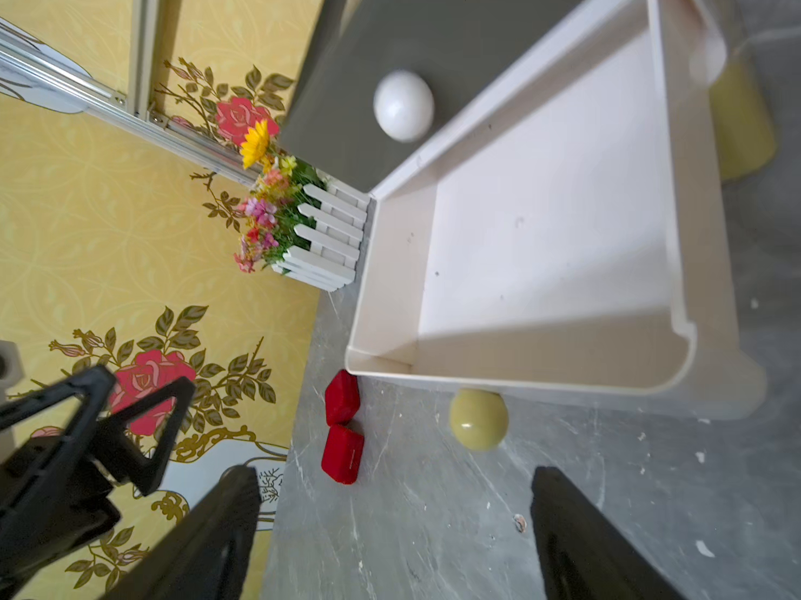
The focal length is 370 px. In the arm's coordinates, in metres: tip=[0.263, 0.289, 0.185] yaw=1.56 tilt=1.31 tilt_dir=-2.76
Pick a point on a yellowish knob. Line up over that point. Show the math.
Yellowish knob: at (477, 420)
Spot straight below the gripper: (694, 527)
Error right in the image ≈ -0.032 m
Error up in the image ≈ 0.037 m
Image right, in the arm's axes = (cos(yaw), sin(yaw)) = (cos(1.56), sin(1.56)) = (0.011, 1.000)
Image up, in the arm's axes = (-sin(yaw), cos(yaw)) = (-1.000, 0.011)
Move = error right · image right + error up · image up = -0.032 · (0.011, 1.000) + 0.037 · (-1.000, 0.011) = (-0.037, -0.032) m
Target = tip + move = (0.263, 0.289) + (-0.037, -0.032) = (0.226, 0.257) m
Length of the move = √((-0.037)² + (-0.032)²) = 0.049 m
Already lined up (within 0.02 m)? 0.049 ≥ 0.02, so no
